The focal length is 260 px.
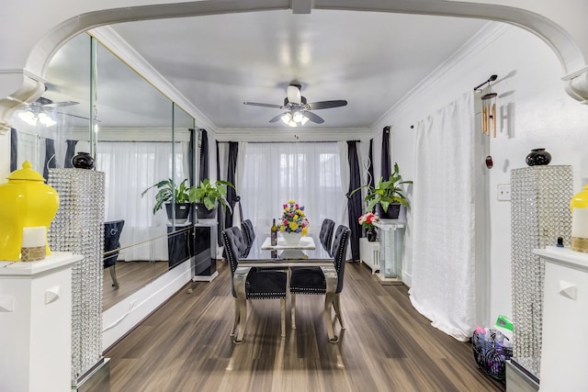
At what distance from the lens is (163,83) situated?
10.5 ft

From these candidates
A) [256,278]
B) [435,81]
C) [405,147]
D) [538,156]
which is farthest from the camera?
[405,147]

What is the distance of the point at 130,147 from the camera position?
2740 millimetres

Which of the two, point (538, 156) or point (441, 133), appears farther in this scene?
point (441, 133)

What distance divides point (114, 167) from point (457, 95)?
3.47m

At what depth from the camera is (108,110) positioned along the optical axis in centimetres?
244

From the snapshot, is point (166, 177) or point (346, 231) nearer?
point (346, 231)

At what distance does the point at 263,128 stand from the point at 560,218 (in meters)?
4.68

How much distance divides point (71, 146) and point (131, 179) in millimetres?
845

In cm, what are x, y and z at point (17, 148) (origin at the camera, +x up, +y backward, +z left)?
(27, -149, 156)

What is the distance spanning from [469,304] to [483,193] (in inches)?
39.2

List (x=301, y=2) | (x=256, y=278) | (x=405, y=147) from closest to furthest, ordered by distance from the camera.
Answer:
(x=301, y=2) → (x=256, y=278) → (x=405, y=147)

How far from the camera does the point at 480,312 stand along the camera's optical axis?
2.37 m

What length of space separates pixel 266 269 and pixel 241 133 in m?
3.36

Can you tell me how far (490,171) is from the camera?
7.52ft

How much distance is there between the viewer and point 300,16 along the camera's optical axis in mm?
1986

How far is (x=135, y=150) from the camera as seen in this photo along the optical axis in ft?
9.30

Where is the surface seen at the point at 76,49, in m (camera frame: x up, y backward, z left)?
(1.11, -2.00, 1.64)

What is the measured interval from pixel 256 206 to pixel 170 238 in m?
2.13

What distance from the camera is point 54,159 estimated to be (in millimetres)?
1811

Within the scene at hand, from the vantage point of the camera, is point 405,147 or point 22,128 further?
point 405,147

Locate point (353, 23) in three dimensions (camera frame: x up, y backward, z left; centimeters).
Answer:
(136, -208, -47)

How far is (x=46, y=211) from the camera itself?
4.02ft
